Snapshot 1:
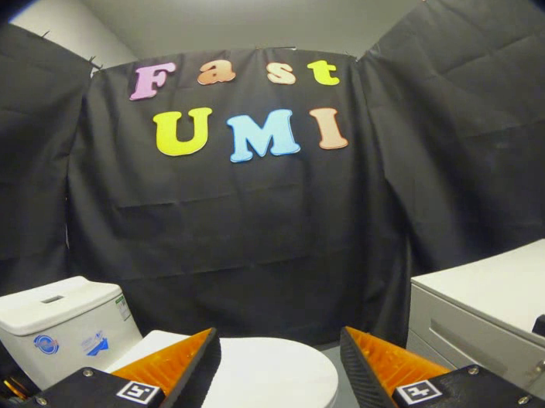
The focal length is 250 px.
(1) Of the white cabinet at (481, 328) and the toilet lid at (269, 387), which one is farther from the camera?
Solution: toilet lid
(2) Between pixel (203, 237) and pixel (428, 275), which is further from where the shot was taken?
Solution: pixel (203, 237)
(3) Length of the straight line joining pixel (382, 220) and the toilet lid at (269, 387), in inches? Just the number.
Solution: 43.7
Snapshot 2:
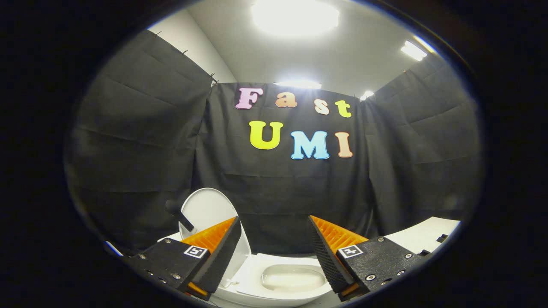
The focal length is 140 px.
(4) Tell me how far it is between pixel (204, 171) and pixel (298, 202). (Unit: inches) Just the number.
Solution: 33.2
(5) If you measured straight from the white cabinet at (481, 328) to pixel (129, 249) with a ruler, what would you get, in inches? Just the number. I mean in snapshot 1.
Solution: 49.9
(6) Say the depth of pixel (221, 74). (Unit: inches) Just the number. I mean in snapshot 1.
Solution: 52.4
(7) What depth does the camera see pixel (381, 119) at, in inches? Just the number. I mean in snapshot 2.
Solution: 43.7
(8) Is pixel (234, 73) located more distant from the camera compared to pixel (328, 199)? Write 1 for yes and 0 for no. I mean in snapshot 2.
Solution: 1
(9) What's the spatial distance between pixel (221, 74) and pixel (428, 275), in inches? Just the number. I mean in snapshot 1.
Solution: 60.5
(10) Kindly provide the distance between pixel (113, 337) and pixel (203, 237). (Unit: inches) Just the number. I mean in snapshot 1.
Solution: 29.3
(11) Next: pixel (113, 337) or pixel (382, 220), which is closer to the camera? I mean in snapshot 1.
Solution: pixel (113, 337)
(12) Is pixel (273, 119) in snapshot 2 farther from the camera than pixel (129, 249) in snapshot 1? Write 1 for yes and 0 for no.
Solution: 1
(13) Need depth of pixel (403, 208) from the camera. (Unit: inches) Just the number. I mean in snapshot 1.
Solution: 43.5
